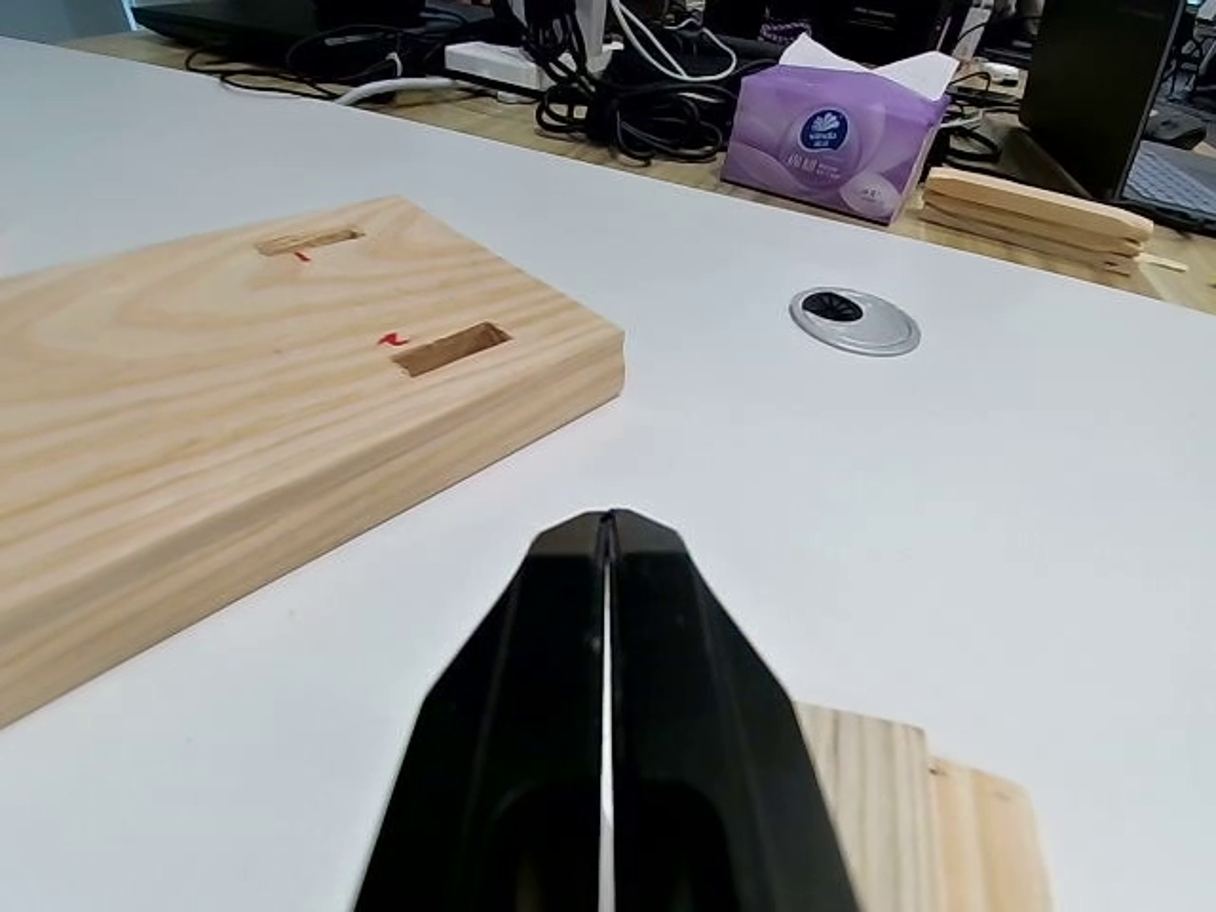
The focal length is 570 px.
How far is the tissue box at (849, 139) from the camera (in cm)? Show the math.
Actual size ≈ 12.3 cm
Endpoints: (737, 108), (924, 160)
Apparent size = √((924 − 737)² + (160 − 108)²) = 194 px
Depth = focal length × actual size ÷ apparent size = 570 × 12.3 ÷ 194 = 36.1 cm
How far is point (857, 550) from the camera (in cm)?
16.4
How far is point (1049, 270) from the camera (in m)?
0.353
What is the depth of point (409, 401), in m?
0.154
